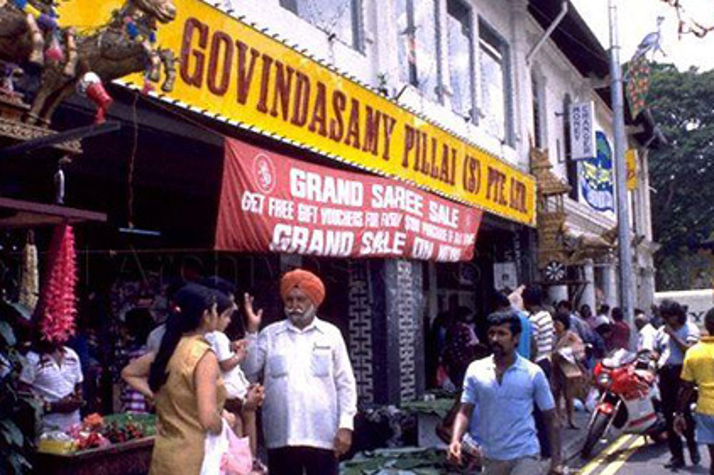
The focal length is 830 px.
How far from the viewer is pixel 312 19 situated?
34.2 feet

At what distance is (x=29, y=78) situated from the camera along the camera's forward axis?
5.87 metres

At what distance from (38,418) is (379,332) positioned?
7.15 m

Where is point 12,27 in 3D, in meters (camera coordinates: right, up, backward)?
(-1.98, 1.21, -4.67)

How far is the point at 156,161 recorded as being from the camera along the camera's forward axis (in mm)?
8683

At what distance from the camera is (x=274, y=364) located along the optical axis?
4.84 meters

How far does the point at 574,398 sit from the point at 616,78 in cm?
919

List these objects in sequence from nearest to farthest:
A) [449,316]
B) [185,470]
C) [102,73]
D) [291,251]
[185,470] → [102,73] → [291,251] → [449,316]

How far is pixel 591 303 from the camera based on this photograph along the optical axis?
74.8ft

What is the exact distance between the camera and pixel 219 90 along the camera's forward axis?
24.6 feet

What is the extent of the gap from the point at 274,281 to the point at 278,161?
3661mm

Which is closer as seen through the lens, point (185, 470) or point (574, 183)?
point (185, 470)

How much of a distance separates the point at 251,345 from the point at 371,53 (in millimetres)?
7578

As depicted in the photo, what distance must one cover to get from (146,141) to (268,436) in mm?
4199

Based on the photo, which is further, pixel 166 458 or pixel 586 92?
pixel 586 92

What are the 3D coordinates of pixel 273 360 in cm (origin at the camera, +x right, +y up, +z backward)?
(-50, -73, -484)

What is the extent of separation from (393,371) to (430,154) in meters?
3.29

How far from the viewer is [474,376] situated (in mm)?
4971

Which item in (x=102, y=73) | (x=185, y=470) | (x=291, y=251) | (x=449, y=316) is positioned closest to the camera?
(x=185, y=470)

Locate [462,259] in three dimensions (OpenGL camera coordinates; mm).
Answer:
(1660, -353, -13200)

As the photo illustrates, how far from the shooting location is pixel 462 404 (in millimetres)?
5010

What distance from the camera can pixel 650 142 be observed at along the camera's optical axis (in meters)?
34.3
